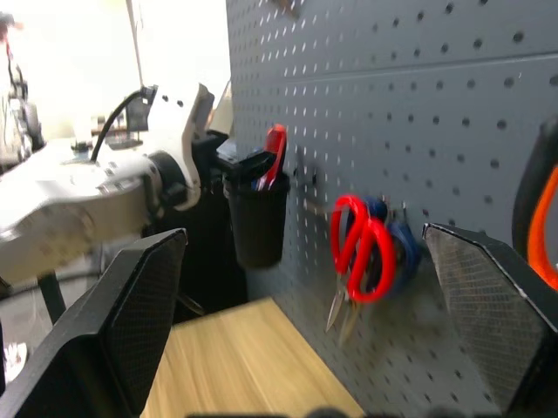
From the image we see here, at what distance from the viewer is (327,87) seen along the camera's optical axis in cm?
35.5

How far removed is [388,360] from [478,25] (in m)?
0.299

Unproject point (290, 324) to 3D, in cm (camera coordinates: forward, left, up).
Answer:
(56.0, -2.7, -18.8)

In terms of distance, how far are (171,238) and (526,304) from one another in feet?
0.268

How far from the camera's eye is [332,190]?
0.382 metres

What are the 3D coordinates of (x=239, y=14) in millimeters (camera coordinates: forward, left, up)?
(546, 56, 313)

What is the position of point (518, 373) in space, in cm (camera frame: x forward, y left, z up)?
(6.6, -4.8, -3.2)

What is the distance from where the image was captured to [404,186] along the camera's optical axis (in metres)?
0.281

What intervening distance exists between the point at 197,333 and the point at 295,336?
159 millimetres

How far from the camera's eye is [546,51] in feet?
0.579

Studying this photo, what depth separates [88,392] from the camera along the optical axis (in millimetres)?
61

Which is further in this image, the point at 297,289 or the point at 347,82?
the point at 297,289

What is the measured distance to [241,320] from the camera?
1.905 feet

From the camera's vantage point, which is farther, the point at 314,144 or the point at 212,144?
the point at 314,144

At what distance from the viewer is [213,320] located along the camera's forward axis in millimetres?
588

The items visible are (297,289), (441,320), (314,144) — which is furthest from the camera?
(297,289)

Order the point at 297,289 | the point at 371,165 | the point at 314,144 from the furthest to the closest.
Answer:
the point at 297,289
the point at 314,144
the point at 371,165

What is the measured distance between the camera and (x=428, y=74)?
0.241 m

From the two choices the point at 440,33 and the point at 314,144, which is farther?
the point at 314,144

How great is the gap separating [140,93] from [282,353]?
39.1cm

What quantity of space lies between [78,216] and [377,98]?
0.253 m

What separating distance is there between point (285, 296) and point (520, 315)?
51.8 centimetres

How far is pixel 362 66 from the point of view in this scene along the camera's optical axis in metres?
0.302
